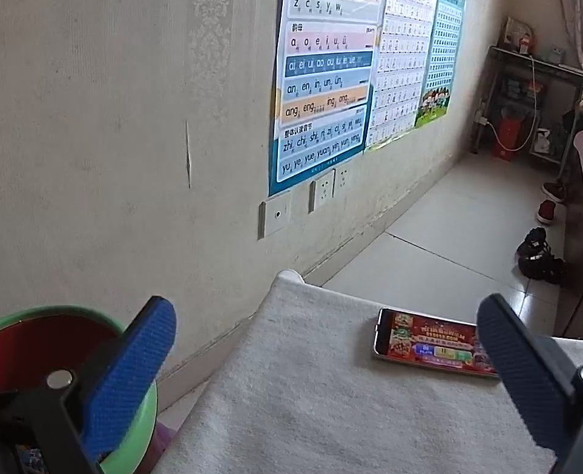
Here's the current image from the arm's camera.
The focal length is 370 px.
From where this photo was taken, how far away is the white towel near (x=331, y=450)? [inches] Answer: around 11.7 inches
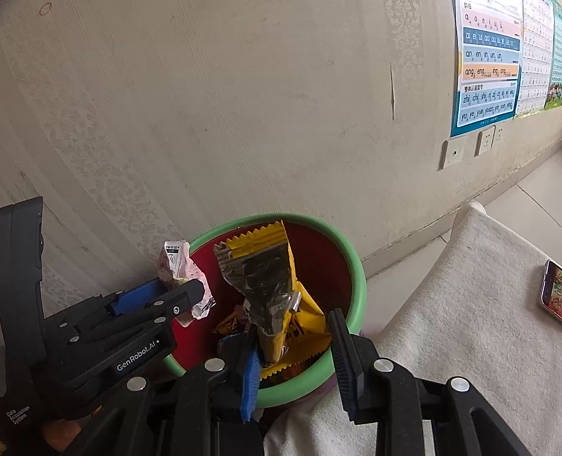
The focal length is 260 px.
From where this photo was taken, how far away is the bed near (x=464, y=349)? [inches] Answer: around 7.5 inches
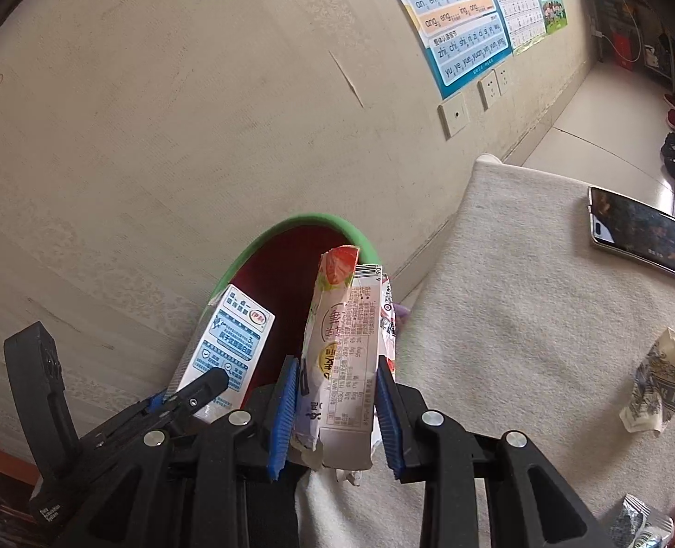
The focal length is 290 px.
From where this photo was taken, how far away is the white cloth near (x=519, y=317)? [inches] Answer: around 7.4 inches
